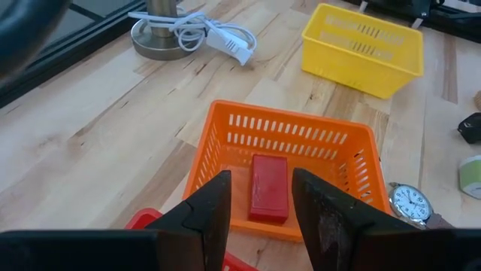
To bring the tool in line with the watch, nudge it right.
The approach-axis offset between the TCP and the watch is 4 inches.
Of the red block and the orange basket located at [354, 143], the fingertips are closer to the red block.
